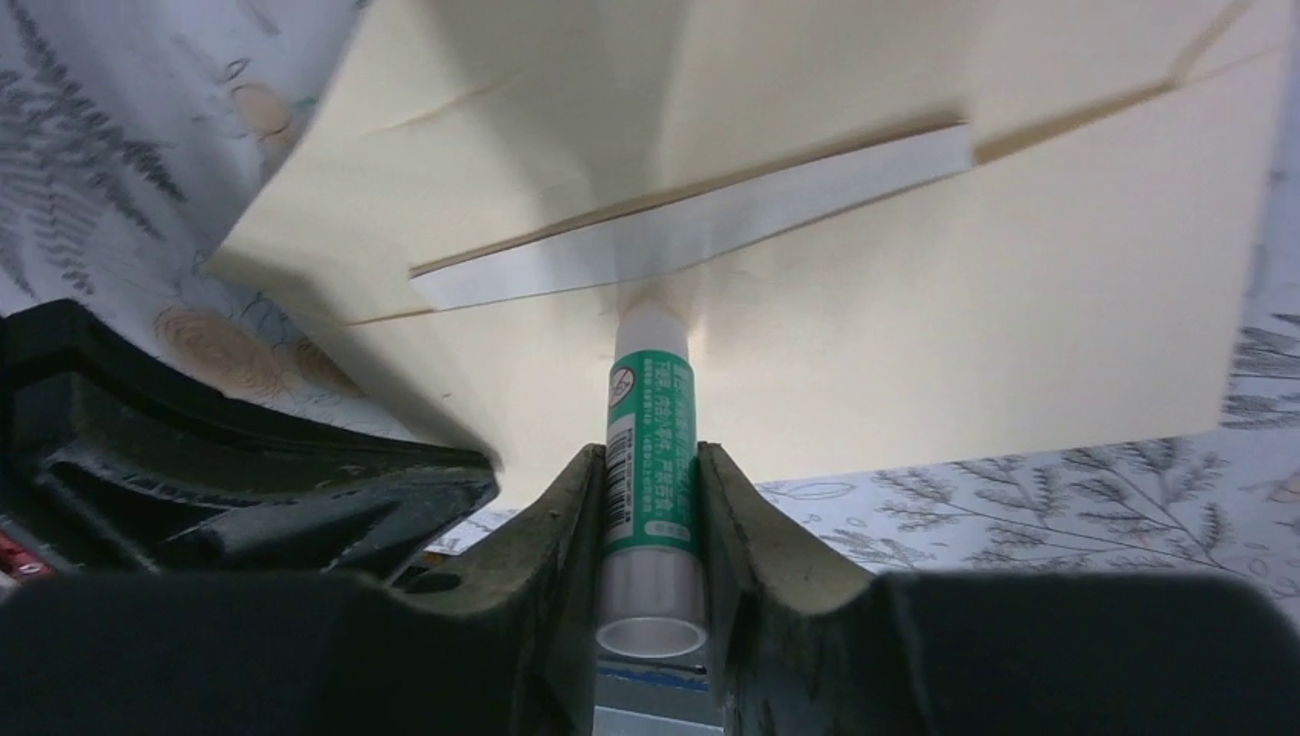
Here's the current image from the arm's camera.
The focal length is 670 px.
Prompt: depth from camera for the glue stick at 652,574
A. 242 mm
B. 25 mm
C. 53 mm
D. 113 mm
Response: D

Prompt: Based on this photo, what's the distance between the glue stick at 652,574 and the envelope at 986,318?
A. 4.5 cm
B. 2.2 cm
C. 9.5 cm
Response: C

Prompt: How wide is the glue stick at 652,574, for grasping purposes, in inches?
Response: 0.7 in

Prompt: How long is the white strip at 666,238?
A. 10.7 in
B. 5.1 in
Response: B

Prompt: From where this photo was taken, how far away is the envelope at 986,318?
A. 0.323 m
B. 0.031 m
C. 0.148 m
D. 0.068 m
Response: C

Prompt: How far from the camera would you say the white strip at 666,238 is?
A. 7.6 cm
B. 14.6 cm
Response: B

